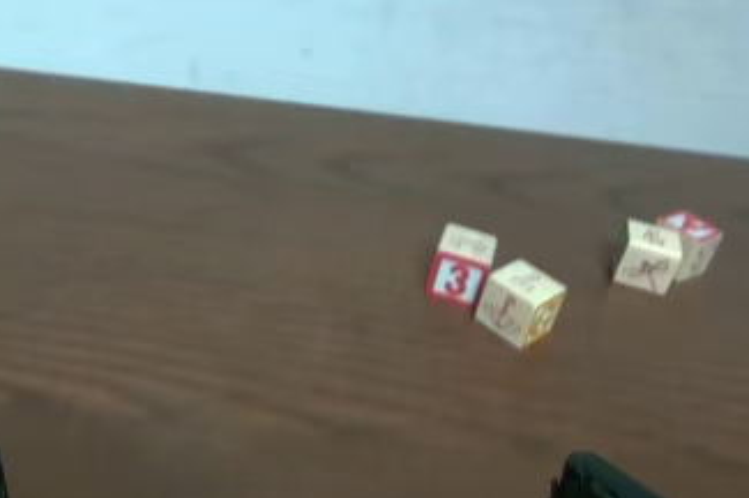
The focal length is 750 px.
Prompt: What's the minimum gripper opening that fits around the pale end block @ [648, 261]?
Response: approx. 3.2 cm

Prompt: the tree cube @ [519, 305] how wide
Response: approx. 4.2 cm

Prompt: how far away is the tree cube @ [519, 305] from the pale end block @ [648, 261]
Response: approx. 10.9 cm

